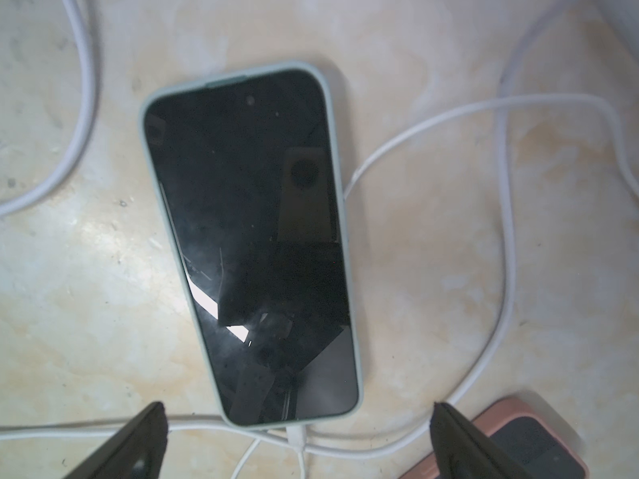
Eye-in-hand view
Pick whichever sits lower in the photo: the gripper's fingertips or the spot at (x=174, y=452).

The spot at (x=174, y=452) is lower in the photo.

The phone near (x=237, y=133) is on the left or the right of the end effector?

Relative to my fingers, the phone near (x=237, y=133) is on my left.

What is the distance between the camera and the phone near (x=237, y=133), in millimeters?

From where the picture was taken, the phone near (x=237, y=133) is about 108 millimeters away.

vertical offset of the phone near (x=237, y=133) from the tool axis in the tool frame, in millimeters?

The up/down move of the end effector in its own frame that lines it up with the phone near (x=237, y=133) is 79 millimeters up.

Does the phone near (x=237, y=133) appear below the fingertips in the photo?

No.

